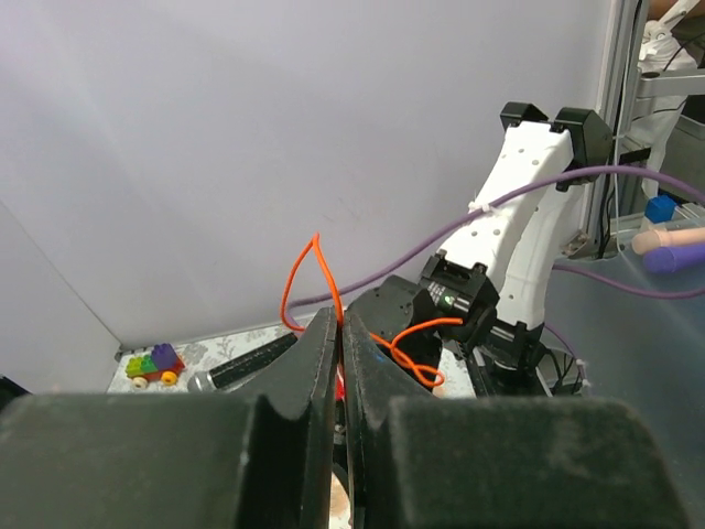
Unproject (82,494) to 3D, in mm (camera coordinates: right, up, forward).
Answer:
(-18, -16, 29)

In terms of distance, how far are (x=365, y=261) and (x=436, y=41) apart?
41.1 centimetres

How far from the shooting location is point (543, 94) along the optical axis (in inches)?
26.88

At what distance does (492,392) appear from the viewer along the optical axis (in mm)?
668

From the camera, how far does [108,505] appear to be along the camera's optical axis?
0.029 m

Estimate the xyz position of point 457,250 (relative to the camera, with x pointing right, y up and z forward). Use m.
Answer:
(0.115, 0.018, 0.437)

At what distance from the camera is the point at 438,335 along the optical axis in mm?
406

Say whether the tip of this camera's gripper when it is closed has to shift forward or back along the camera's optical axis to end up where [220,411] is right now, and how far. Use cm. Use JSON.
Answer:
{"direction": "back", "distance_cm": 11.3}

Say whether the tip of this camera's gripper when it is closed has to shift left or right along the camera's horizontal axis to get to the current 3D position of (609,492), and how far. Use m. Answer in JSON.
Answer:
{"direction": "right", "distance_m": 0.020}

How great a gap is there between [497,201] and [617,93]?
42.2cm

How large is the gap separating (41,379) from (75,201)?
32.0 cm

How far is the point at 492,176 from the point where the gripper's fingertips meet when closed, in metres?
0.364

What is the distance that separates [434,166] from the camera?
2.462 feet

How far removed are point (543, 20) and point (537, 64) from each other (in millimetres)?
61

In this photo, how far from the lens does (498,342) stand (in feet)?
1.942

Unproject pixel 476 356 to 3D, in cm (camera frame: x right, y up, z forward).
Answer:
(22.5, -14.9, 73.1)

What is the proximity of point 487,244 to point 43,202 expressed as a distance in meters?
0.748

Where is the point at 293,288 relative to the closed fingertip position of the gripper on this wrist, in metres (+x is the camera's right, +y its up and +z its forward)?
(-0.103, -0.023, 0.754)

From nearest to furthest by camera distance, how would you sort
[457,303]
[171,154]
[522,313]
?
[457,303]
[522,313]
[171,154]

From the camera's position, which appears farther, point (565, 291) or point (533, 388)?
point (565, 291)

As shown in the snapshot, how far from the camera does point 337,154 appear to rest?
72.7 cm

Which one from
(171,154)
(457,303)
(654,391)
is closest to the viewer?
(457,303)

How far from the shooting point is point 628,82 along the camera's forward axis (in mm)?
661

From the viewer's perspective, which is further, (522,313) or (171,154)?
(171,154)

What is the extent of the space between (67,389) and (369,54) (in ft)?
2.606

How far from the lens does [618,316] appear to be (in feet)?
2.384

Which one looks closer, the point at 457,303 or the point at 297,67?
the point at 457,303
